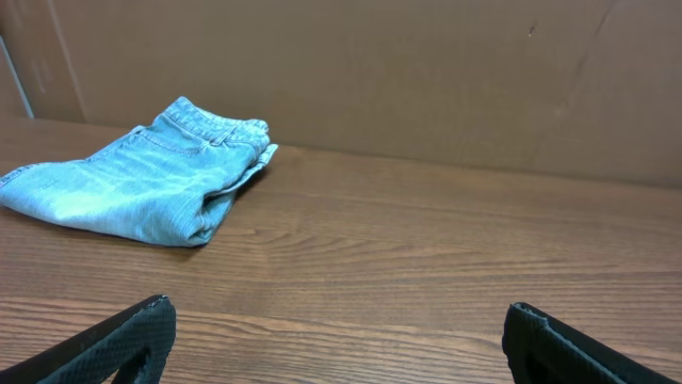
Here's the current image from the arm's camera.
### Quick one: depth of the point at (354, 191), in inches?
20.1

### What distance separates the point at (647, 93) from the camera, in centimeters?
56.0

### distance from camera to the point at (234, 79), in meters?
0.560

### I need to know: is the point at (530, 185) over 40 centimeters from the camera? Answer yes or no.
Yes.

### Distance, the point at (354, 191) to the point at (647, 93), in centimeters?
51.0

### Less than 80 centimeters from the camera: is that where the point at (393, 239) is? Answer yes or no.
Yes.

